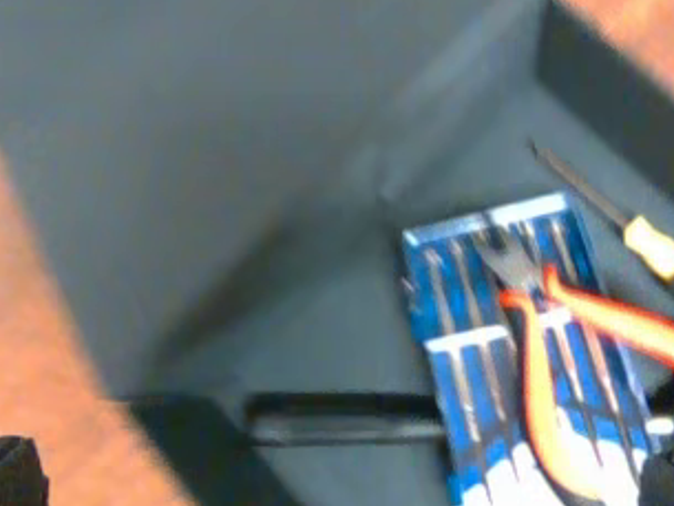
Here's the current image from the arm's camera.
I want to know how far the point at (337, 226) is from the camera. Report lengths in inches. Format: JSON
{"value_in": 11}

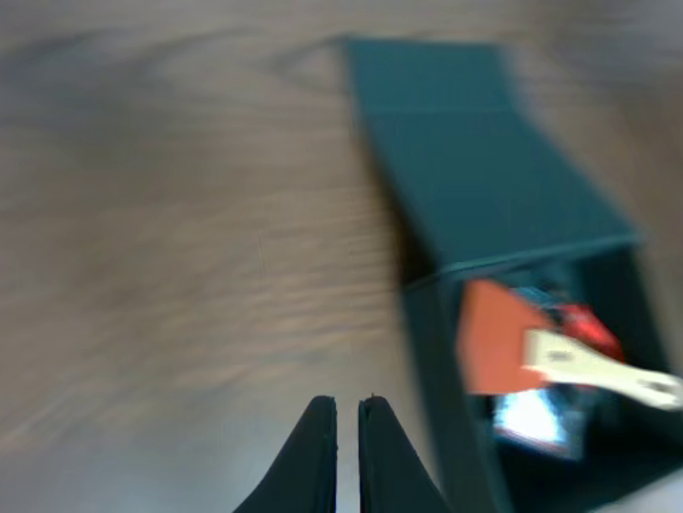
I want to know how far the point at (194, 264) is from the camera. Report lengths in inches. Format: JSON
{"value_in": 13}

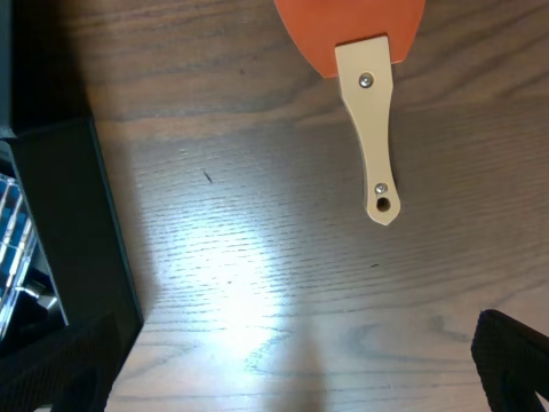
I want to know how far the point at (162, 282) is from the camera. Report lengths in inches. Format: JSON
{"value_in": 12}

